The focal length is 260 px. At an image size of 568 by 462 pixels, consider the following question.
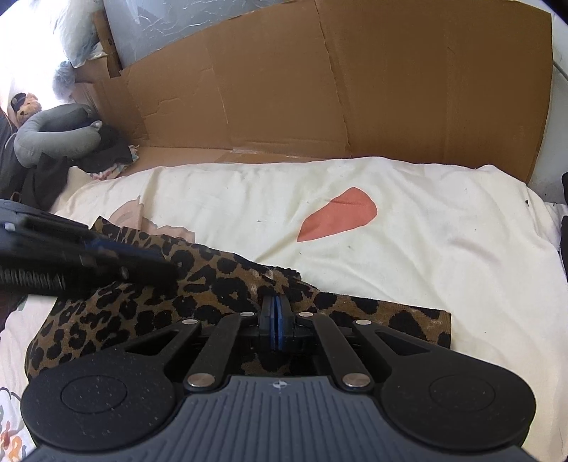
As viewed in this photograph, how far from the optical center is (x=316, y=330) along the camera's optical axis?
8.7cm

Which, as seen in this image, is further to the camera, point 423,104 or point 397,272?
point 423,104

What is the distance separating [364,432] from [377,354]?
0.101 feet

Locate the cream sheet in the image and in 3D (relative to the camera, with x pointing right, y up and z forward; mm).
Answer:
(408, 256), at (103, -12, 192)

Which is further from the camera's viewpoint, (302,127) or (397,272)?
(302,127)

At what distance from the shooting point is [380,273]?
18.8cm

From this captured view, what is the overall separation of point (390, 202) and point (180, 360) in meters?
0.229

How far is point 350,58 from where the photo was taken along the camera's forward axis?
226mm

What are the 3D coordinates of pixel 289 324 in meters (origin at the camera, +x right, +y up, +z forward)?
(0.003, -0.033, 0.100)

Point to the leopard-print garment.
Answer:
(220, 281)

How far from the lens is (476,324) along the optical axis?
13.2cm

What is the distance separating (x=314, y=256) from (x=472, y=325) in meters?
0.138

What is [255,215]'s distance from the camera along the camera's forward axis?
0.273m

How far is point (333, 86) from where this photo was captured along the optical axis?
0.269 metres

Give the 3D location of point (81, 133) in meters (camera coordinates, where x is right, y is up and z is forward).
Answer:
(-0.531, 0.286, 0.496)

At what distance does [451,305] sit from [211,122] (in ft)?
1.531

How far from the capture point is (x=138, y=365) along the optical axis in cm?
5.6

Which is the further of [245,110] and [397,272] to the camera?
[245,110]

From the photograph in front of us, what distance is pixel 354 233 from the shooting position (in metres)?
0.222
